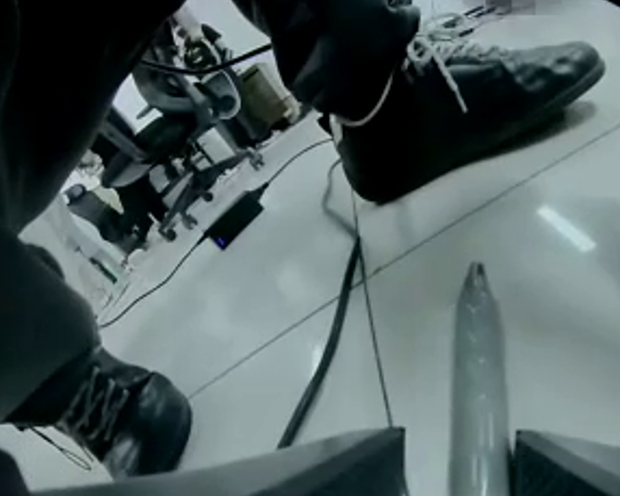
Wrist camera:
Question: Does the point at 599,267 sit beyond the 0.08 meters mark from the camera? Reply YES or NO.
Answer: YES

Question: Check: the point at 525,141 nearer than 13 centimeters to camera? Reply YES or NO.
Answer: NO

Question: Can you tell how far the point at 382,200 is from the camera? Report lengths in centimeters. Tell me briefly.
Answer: The estimated depth of the point at 382,200 from the camera is 32.2 centimeters.

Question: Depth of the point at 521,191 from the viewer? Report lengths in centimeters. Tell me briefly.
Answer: The point at 521,191 sits 19.6 centimeters from the camera.

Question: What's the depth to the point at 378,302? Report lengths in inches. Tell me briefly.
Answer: The range from the camera to the point at 378,302 is 8.6 inches.

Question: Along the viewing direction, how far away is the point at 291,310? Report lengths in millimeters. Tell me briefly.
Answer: The point at 291,310 has a depth from the camera of 291 millimeters.

